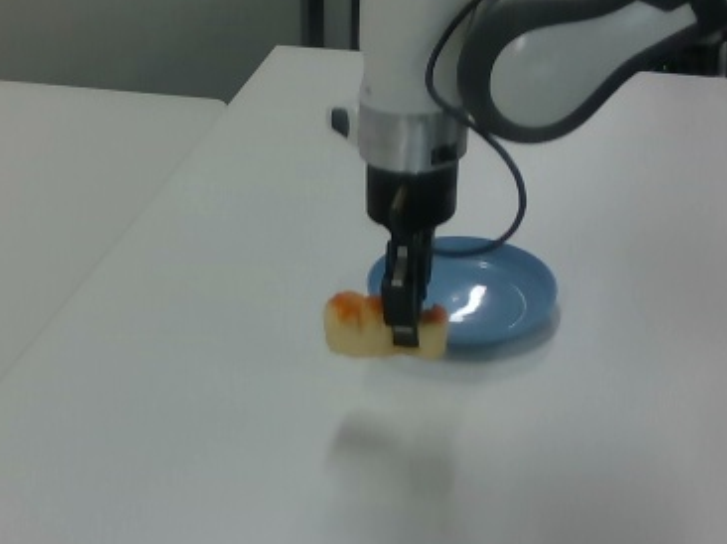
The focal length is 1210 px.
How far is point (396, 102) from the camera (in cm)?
92.1
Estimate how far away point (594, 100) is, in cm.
81.6
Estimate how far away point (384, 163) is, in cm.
95.3
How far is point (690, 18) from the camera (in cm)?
78.4
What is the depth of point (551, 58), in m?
0.796
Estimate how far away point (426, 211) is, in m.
0.972
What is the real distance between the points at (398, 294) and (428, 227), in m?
0.059
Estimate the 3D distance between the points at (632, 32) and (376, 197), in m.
0.251
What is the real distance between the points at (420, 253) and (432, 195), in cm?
6.1
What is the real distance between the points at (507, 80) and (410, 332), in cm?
29.2
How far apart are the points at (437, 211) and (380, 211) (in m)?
0.046
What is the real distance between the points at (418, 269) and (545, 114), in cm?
22.3
